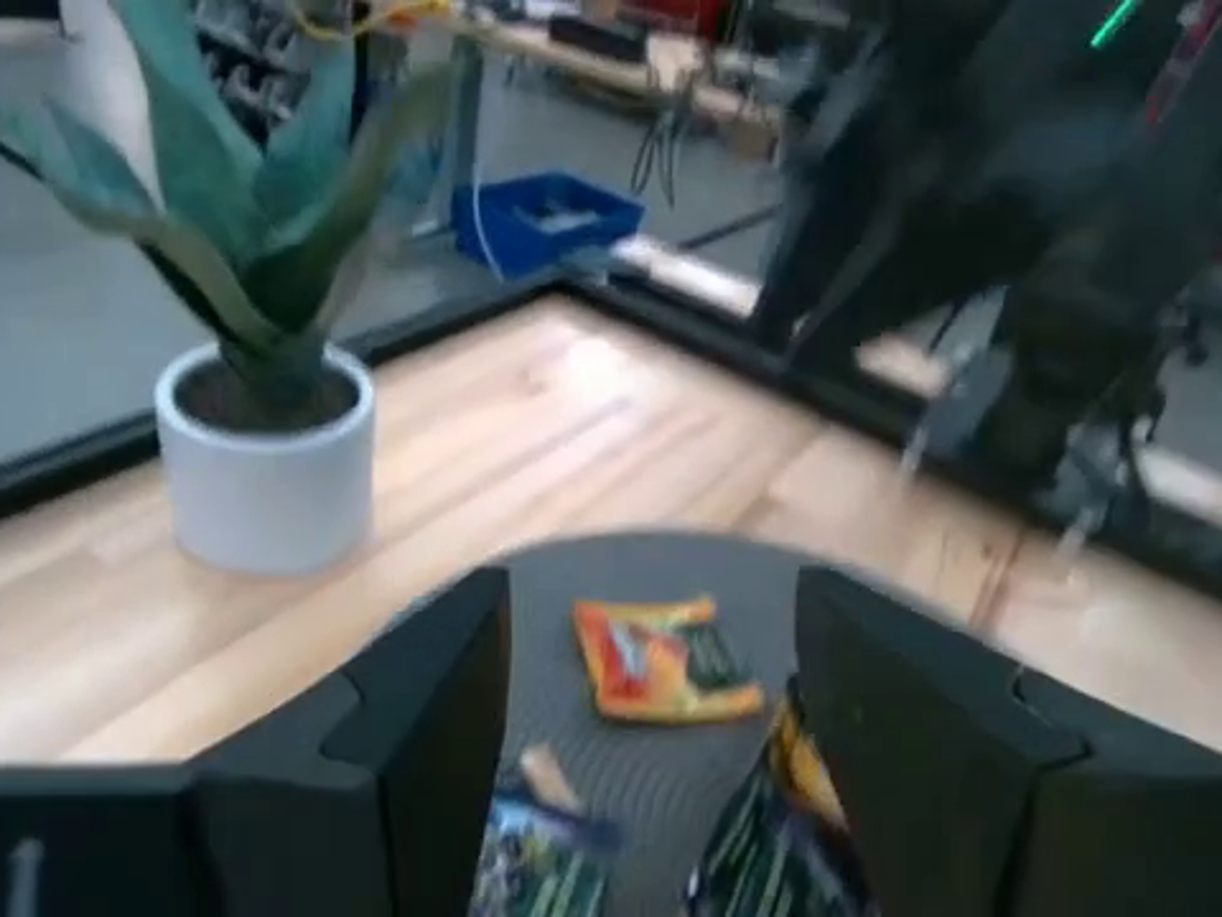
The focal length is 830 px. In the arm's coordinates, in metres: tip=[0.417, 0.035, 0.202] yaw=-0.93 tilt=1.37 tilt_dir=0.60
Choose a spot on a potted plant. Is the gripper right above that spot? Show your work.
Potted plant: at (268, 383)
Going straight down, the gripper lands: below the image
Gap right in the image ≈ -0.125 m
Gap up in the image ≈ 0.238 m
Image right, in the arm's axes = (cos(yaw), sin(yaw)) = (cos(-0.93), sin(-0.93)) = (0.598, -0.802)
Image up, in the arm's axes = (-sin(yaw), cos(yaw)) = (0.802, 0.598)
Move = gap right * image right + gap up * image up = -0.125 * (0.598, -0.802) + 0.238 * (0.802, 0.598) = (0.116, 0.243) m
Target = tip + move = (0.417, 0.035) + (0.116, 0.243) = (0.533, 0.278) m
Length of the move = sqrt(0.116^2 + 0.243^2) = 0.269 m
Lined up (within 0.02 m)? 0.269 >= 0.02, so no
